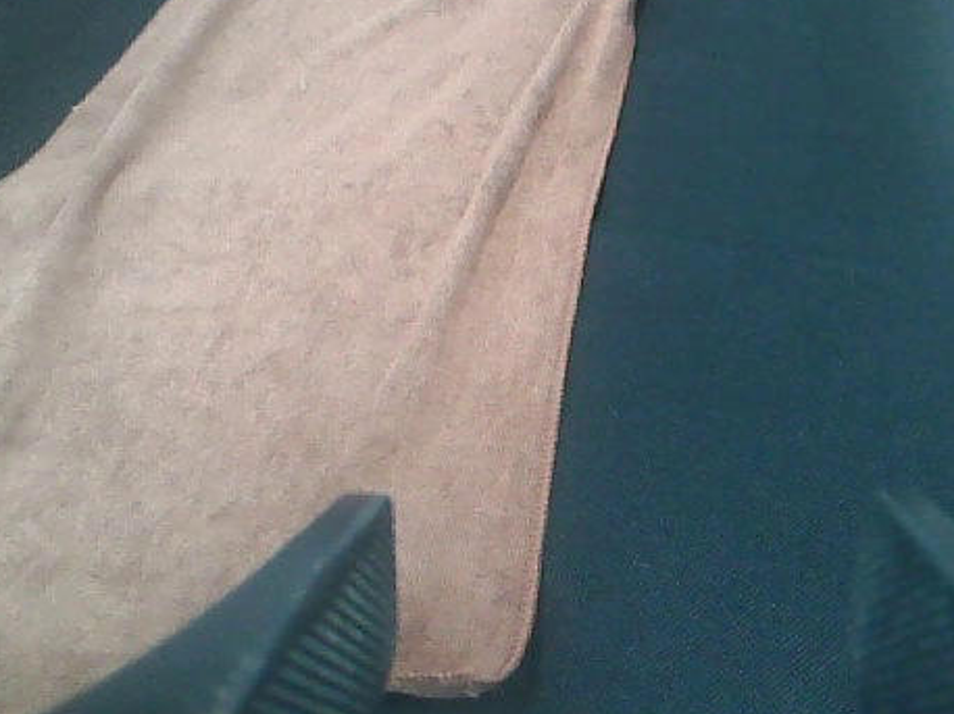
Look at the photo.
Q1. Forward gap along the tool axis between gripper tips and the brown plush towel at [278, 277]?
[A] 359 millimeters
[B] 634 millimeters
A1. A

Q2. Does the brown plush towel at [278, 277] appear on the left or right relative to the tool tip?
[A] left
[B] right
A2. A

